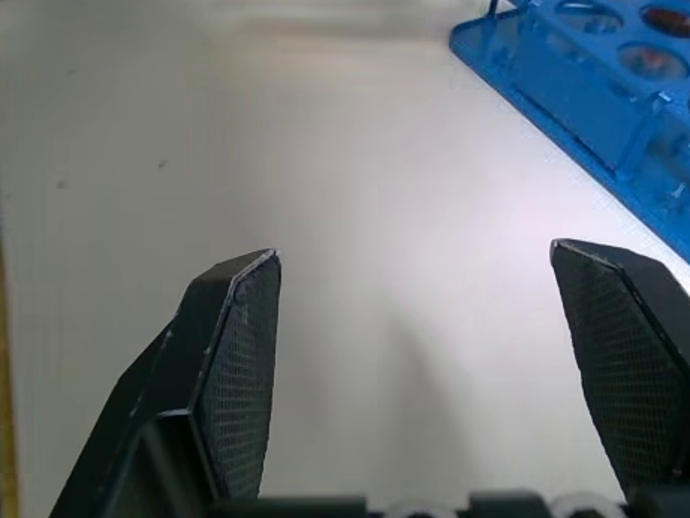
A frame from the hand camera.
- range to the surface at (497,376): 7 in
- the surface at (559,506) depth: 2 in
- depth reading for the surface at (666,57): 9 in
